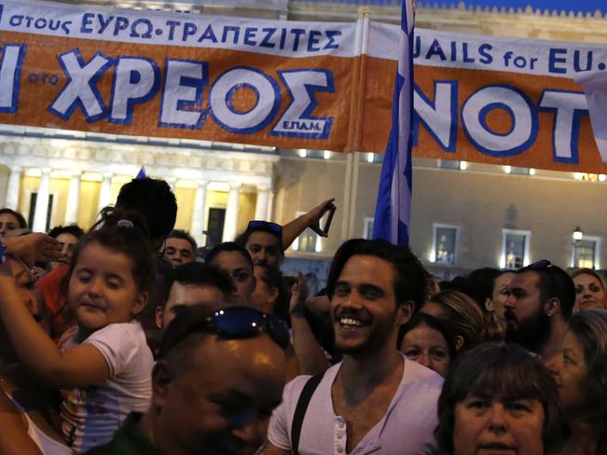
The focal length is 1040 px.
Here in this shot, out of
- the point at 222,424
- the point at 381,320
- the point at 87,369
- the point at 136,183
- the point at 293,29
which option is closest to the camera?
the point at 222,424

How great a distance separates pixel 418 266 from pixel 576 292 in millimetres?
2775

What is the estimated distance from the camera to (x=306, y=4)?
4460 centimetres

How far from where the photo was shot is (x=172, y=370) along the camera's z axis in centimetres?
224

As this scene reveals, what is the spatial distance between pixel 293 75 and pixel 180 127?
1.07 m

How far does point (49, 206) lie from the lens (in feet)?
161

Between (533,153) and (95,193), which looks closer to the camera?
(533,153)

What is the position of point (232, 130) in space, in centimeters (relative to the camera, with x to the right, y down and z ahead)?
(-62, -84, 902)

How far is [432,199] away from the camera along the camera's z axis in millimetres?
44103

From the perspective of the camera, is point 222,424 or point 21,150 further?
point 21,150

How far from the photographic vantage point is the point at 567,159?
9.29m

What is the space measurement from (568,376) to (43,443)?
1849 millimetres

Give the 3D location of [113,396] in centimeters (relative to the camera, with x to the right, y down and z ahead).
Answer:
(-59, 52, 316)

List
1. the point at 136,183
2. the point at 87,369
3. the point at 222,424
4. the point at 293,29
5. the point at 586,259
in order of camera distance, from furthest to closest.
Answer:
1. the point at 586,259
2. the point at 293,29
3. the point at 136,183
4. the point at 87,369
5. the point at 222,424

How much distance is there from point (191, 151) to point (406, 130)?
40366 millimetres

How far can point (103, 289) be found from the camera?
342 centimetres

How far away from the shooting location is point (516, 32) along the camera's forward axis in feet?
147

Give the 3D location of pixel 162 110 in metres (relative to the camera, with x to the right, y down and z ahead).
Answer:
(-1.22, -1.02, 9.00)

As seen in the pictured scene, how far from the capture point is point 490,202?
147ft

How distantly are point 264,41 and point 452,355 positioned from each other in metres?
4.87

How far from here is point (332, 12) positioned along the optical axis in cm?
4347

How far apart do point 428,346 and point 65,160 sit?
146 feet

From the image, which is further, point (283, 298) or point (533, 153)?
point (533, 153)
